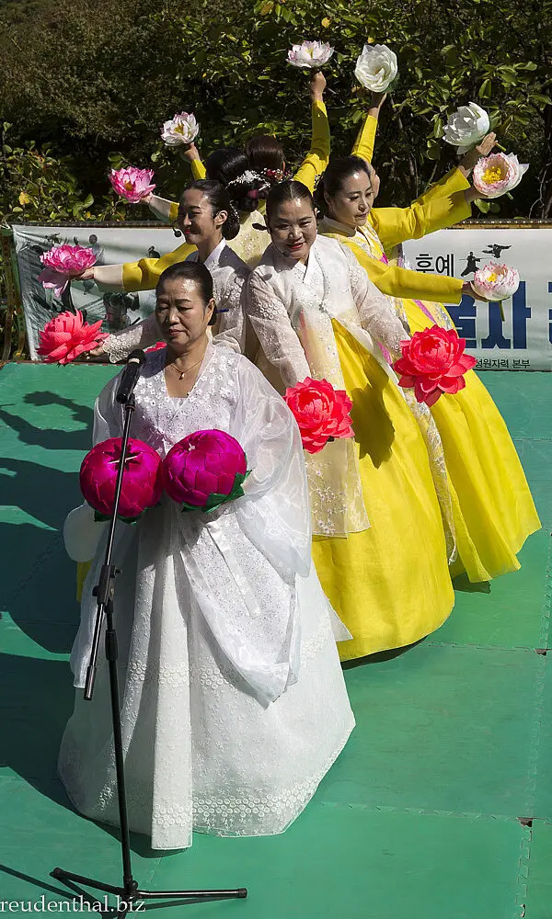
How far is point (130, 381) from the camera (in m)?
3.65
